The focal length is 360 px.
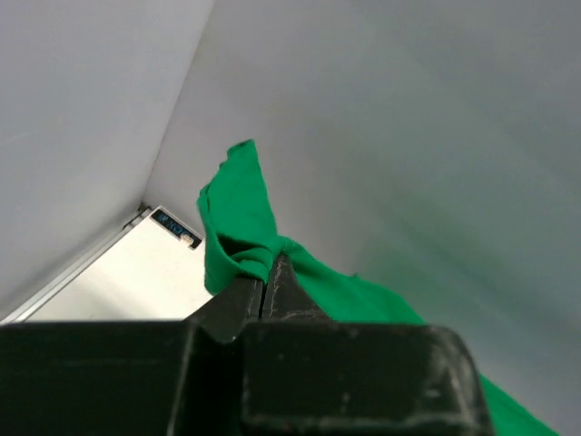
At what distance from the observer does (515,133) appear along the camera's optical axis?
0.44m

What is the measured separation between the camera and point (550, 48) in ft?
1.26

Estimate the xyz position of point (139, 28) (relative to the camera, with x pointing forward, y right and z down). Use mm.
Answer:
(375, -153, -205)

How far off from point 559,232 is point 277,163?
0.42 m

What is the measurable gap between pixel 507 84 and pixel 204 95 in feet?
1.36

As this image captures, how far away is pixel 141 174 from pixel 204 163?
0.402 feet

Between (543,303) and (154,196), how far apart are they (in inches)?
28.07

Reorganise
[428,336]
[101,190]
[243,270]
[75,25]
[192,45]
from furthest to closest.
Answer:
[101,190], [192,45], [75,25], [243,270], [428,336]

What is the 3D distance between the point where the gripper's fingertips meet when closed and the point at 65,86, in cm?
31.0

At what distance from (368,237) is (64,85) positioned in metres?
0.46

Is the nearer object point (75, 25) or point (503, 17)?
point (75, 25)

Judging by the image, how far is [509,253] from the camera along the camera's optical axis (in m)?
0.52

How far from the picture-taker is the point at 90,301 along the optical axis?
56.2 cm

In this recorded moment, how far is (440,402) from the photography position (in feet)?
0.10

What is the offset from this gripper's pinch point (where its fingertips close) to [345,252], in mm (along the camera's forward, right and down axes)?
(483, 115, 39)

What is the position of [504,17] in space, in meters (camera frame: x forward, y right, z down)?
(0.383, 0.240, -0.221)

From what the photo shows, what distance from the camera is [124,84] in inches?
16.40

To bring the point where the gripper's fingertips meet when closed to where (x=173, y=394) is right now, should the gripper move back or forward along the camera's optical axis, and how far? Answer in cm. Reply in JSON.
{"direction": "back", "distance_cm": 11.4}

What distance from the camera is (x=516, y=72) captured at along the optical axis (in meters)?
0.40

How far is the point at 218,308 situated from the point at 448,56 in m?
0.45

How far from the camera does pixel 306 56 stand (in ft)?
1.55

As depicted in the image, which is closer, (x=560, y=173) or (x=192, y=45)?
(x=560, y=173)

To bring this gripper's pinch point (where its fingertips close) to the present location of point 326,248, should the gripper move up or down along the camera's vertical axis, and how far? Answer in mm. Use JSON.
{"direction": "down", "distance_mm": 32}

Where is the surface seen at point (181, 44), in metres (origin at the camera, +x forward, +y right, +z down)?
(0.471, -0.137, -0.236)

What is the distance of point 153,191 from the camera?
718mm

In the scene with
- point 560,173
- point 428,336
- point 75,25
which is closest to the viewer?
point 428,336

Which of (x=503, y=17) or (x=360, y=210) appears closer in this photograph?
(x=503, y=17)
